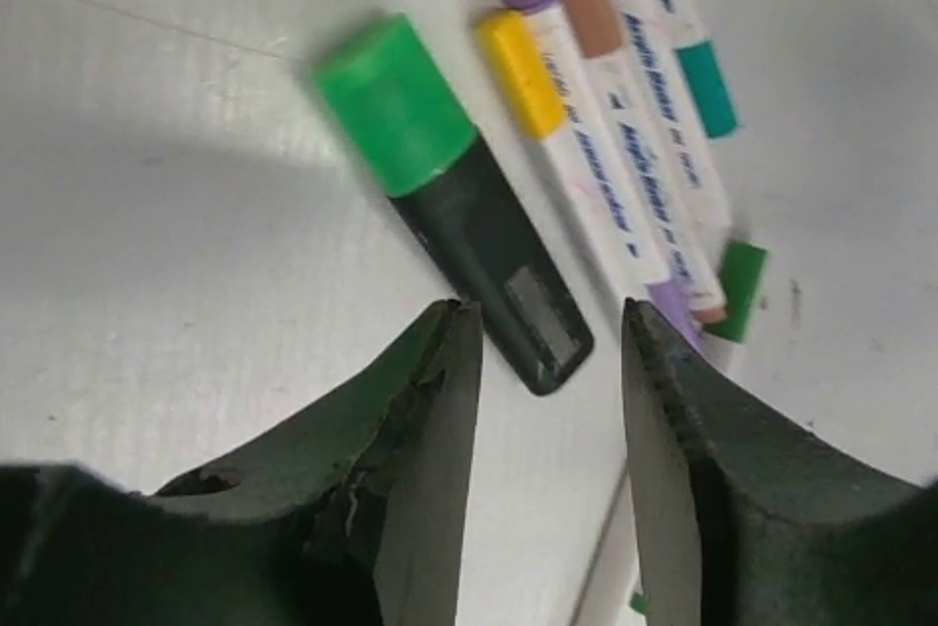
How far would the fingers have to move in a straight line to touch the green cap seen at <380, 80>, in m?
0.068 meters away.
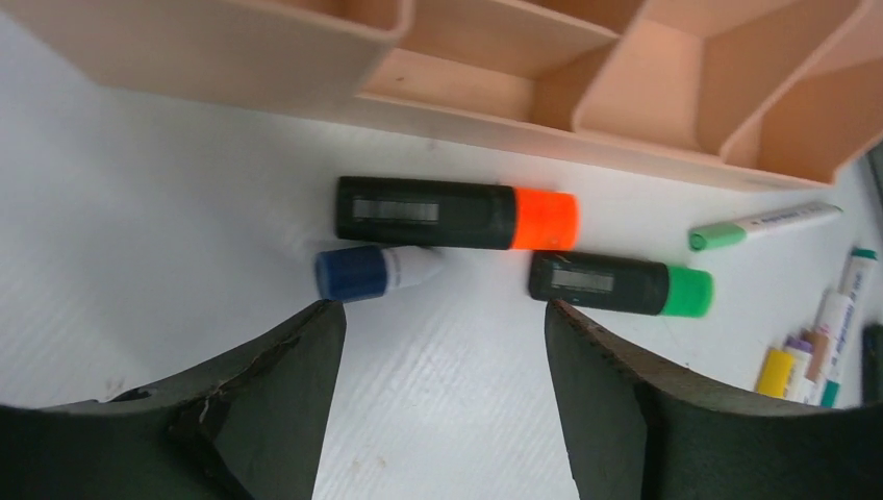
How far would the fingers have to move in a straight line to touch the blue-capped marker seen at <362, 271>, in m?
0.037 meters away.
